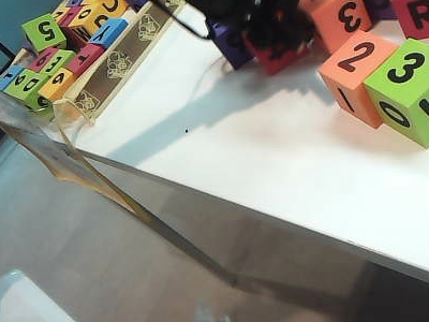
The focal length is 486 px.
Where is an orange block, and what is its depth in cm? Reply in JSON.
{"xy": [360, 63], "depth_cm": 38.4}
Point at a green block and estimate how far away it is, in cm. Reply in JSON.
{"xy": [417, 90], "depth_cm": 33.7}
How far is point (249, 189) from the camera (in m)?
0.439
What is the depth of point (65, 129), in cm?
67.8
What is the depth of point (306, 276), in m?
1.202
